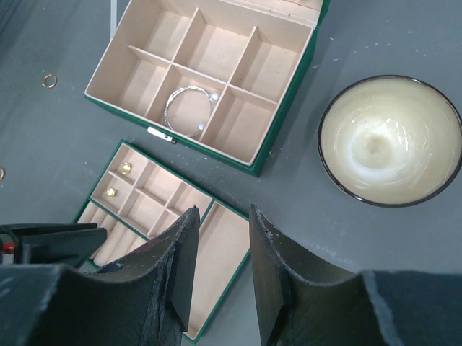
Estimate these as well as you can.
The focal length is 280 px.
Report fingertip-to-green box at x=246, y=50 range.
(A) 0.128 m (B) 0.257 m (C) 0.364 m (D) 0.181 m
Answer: (B)
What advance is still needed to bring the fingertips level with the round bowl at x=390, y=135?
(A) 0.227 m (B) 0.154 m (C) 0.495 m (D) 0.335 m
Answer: (B)
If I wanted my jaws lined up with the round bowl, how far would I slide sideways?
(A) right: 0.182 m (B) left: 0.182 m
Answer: (A)
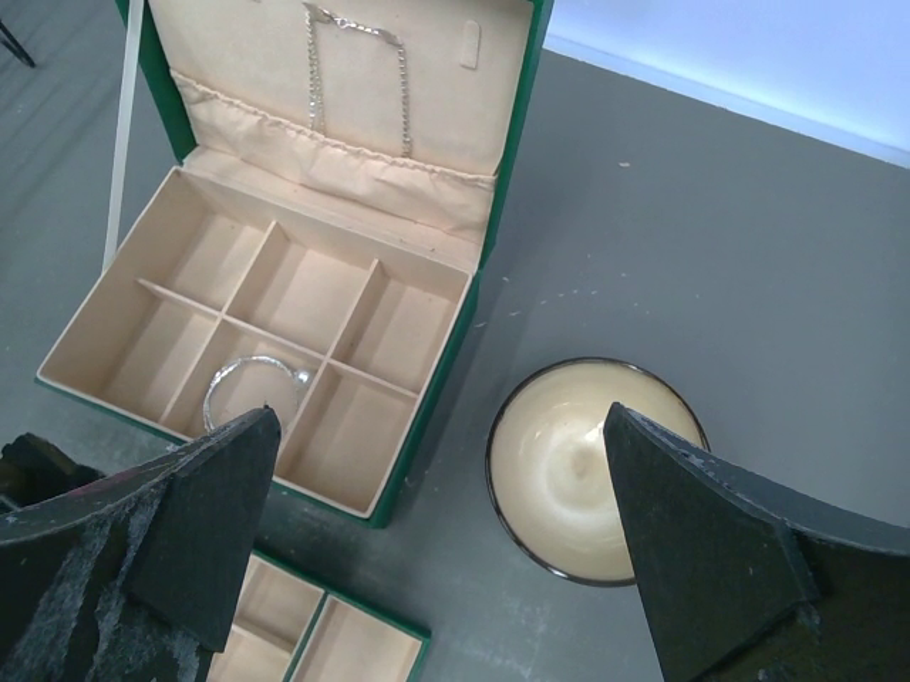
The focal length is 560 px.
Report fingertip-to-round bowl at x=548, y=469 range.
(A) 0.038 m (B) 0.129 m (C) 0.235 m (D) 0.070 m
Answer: (C)
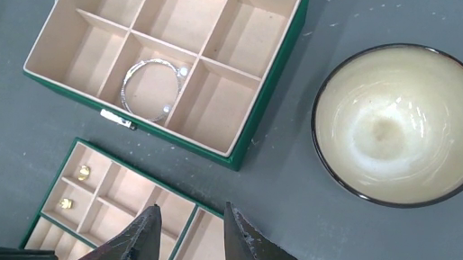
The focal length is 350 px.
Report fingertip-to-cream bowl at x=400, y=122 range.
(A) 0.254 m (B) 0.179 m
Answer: (A)
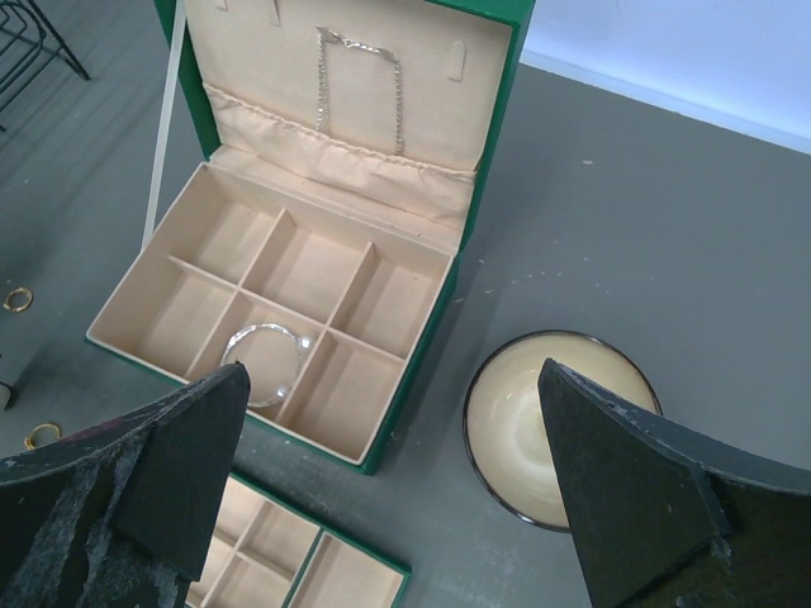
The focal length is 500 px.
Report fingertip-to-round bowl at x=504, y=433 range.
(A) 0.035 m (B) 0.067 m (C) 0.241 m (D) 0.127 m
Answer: (C)
